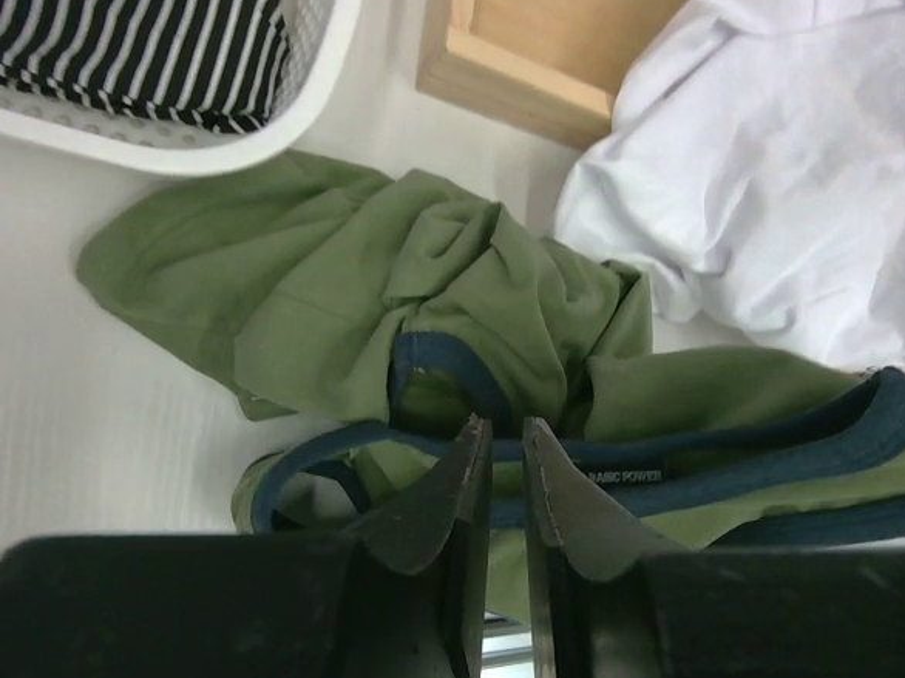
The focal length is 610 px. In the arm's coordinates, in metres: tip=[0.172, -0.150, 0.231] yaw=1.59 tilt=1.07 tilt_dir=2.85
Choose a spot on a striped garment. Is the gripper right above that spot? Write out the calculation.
Striped garment: at (193, 54)
Where the gripper would land: (352, 432)
Error right in the picture ≈ -0.077 m
Error up in the picture ≈ 0.177 m
Picture right, in the arm's axes = (cos(yaw), sin(yaw)) = (cos(1.59), sin(1.59)) = (-0.019, 1.000)
Picture up, in the arm's axes = (-sin(yaw), cos(yaw)) = (-1.000, -0.019)
Move = error right × picture right + error up × picture up = -0.077 × (-0.019, 1.000) + 0.177 × (-1.000, -0.019) = (-0.176, -0.080) m
Goal = tip + move = (0.172, -0.150) + (-0.176, -0.080) = (-0.004, -0.230) m
Length of the move = √((-0.176)² + (-0.080)²) = 0.193 m
Lined up (within 0.02 m)? 0.193 ≥ 0.02, so no
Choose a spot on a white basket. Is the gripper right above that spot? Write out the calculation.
White basket: at (320, 11)
Where the gripper would land: (352, 432)
Error right in the picture ≈ -0.023 m
Error up in the picture ≈ 0.202 m
Picture right, in the arm's axes = (cos(yaw), sin(yaw)) = (cos(1.59), sin(1.59)) = (-0.019, 1.000)
Picture up, in the arm's axes = (-sin(yaw), cos(yaw)) = (-1.000, -0.019)
Move = error right × picture right + error up × picture up = -0.023 × (-0.019, 1.000) + 0.202 × (-1.000, -0.019) = (-0.202, -0.027) m
Goal = tip + move = (0.172, -0.150) + (-0.202, -0.027) = (-0.030, -0.177) m
Length of the move = √((-0.202)² + (-0.027)²) = 0.204 m
Lined up (within 0.02 m)? 0.204 ≥ 0.02, so no
